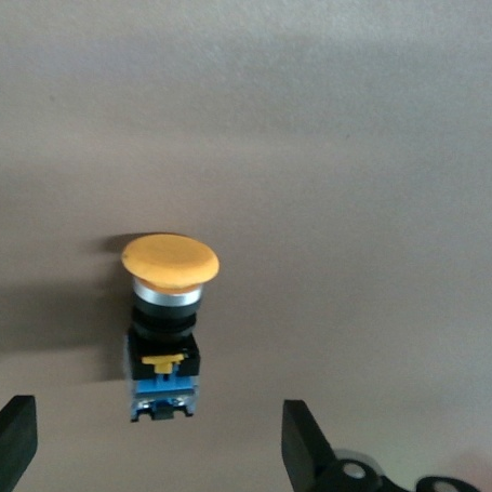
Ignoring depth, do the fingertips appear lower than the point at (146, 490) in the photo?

no

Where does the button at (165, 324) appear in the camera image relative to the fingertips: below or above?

above

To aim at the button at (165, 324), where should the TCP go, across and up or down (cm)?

right by 0.2 cm; up by 3.7 cm

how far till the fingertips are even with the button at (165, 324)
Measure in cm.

0.8 cm

